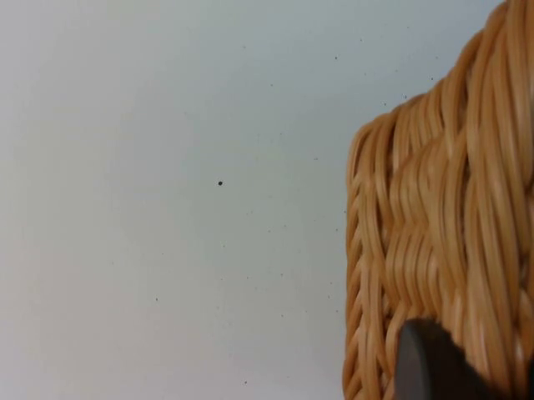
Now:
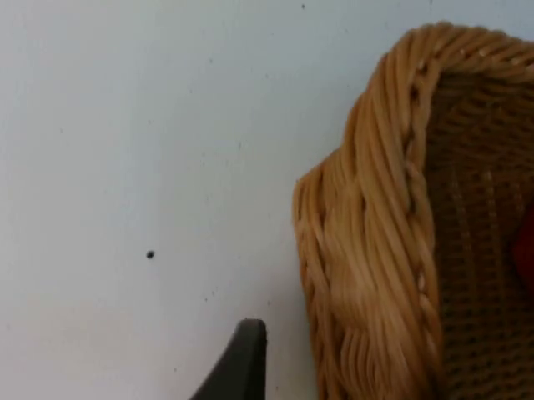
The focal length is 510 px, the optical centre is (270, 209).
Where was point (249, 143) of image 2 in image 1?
[287, 131]
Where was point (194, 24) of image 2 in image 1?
[266, 59]
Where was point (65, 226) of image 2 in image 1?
[179, 159]
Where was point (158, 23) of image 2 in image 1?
[245, 58]
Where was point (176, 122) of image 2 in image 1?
[246, 113]
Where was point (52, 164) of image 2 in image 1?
[178, 127]
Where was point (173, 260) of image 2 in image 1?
[232, 189]
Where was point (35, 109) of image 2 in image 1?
[174, 98]
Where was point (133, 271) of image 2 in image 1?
[210, 190]
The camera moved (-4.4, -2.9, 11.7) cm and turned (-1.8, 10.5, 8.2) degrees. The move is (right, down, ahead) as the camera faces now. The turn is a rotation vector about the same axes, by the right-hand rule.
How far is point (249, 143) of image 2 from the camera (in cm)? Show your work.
Same point in image 1: (287, 131)
Lens distortion: small
With the camera's turn undone = (287, 131) rotated by (1.8, -10.5, -8.2) degrees = (180, 119)
Disparity in x = 180 − 249 = -69 px
Pixels from centre = 180 − 270 = -90 px
Depth = (focal length × move right − pixels from centre × move ahead) / disparity = (510 × (-4.4) − (-90) × 11.7) / (-69) = (-2244 − (-1053)) / (-69) = -1191 / (-69) = 17.3 cm
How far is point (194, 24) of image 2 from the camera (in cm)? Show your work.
Same point in image 1: (266, 59)
Lens distortion: small
With the camera's turn undone = (266, 59) rotated by (1.8, -10.5, -8.2) degrees = (148, 47)
Disparity in x = 148 − 194 = -46 px
Pixels from centre = 148 − 270 = -122 px
Depth = (focal length × move right − pixels from centre × move ahead) / disparity = (510 × (-4.4) − (-122) × 11.7) / (-46) = (-2244 − (-1427.4)) / (-46) = -816.6 / (-46) = 17.8 cm
